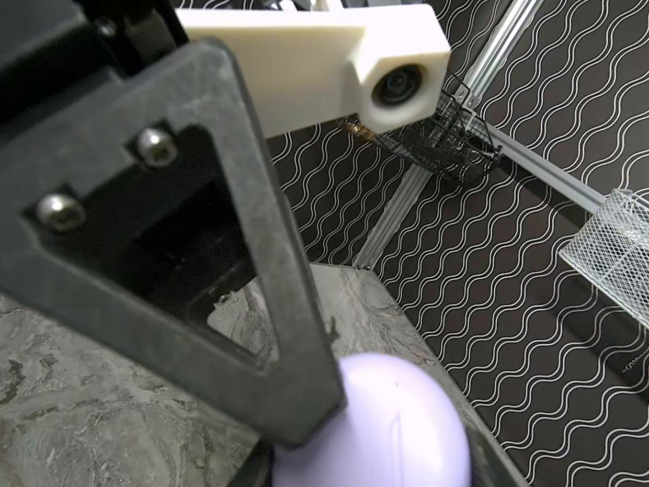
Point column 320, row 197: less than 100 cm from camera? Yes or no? Yes
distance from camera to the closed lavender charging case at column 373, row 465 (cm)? 7.6
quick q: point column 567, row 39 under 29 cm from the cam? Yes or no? No
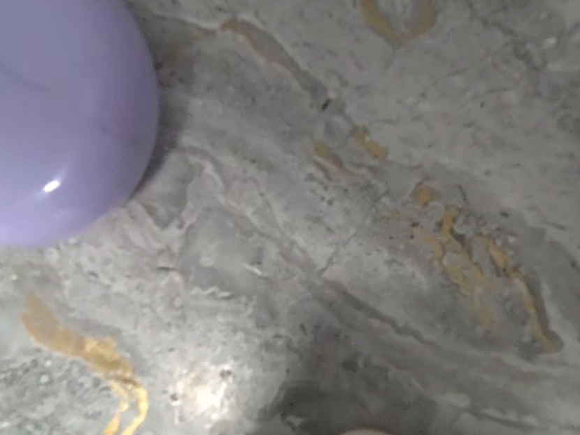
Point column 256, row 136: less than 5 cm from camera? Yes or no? No
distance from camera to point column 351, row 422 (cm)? 9.5
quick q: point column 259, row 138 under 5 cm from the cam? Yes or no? No
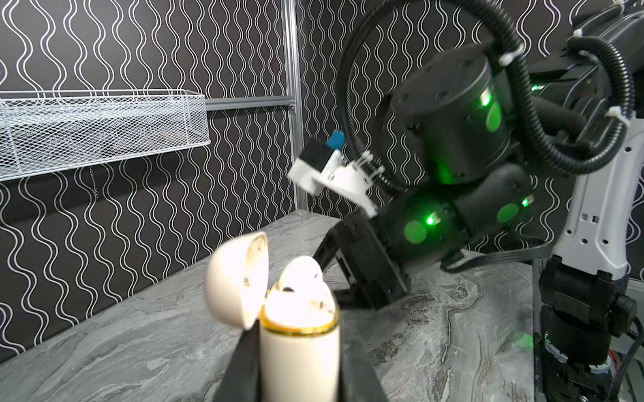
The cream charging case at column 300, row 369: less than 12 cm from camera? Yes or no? Yes
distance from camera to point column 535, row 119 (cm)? 18.1
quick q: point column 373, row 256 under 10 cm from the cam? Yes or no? No
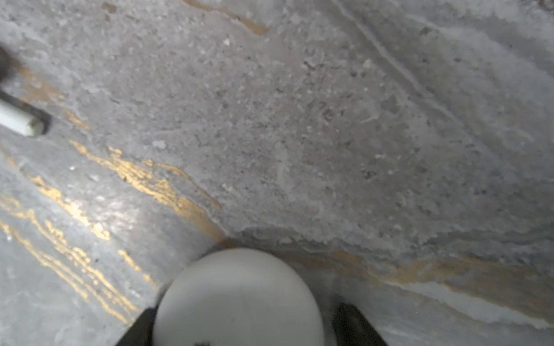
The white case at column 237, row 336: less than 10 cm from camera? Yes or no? Yes
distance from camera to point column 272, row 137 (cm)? 9.3
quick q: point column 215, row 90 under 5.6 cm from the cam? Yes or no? No
